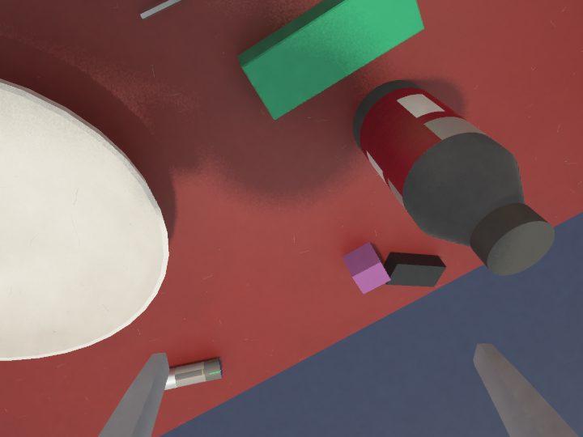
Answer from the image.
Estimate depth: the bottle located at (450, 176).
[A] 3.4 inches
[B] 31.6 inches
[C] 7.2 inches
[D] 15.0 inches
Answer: [C] 7.2 inches
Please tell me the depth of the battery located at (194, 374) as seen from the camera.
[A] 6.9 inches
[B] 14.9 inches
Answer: [B] 14.9 inches
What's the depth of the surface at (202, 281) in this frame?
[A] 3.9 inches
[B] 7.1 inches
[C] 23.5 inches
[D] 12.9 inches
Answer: [D] 12.9 inches
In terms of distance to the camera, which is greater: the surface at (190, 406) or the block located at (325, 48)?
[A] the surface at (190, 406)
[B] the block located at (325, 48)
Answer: [A] the surface at (190, 406)
